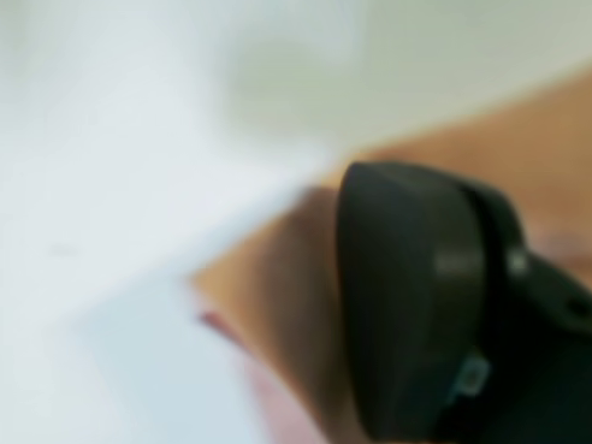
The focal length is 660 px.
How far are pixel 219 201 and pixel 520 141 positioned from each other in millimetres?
60

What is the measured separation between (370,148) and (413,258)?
58mm

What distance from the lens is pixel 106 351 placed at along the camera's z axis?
0.462 ft

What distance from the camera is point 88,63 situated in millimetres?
140

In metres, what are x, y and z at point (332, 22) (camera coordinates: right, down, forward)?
(0.007, -0.040, 0.138)

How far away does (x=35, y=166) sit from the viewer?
0.460ft

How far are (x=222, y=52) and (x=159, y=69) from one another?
0.01m

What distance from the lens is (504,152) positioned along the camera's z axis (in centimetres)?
13.6

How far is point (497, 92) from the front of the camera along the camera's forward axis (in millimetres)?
137

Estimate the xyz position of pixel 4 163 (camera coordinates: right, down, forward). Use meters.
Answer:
(-0.066, -0.014, 0.141)

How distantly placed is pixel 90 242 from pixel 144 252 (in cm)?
1.3

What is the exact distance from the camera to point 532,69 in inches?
5.40

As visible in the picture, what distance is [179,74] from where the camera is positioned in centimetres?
13.9

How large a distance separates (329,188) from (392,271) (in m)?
0.05

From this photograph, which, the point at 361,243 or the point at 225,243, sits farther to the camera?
the point at 225,243

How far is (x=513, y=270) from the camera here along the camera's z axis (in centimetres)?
8.0

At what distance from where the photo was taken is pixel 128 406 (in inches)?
5.55

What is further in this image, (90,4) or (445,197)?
(90,4)

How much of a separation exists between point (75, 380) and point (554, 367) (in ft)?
0.34

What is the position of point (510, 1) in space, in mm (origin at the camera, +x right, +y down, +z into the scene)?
(40, -42, 137)
